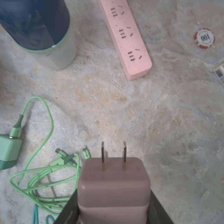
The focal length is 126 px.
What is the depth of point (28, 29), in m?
0.15
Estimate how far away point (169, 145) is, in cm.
23.1
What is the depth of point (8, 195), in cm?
21.5
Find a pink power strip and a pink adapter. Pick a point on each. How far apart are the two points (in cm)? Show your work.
Pink power strip: at (127, 38), depth: about 22.6 cm
Pink adapter: at (113, 186), depth: about 6.5 cm
Difference across the image: about 16.9 cm
Depth difference = 22.6 - 6.5 = 16.1 cm
Straight-line distance = sqrt(difference across the image^2 + depth difference^2) = sqrt(16.9^2 + 16.1^2) = 23.3 cm
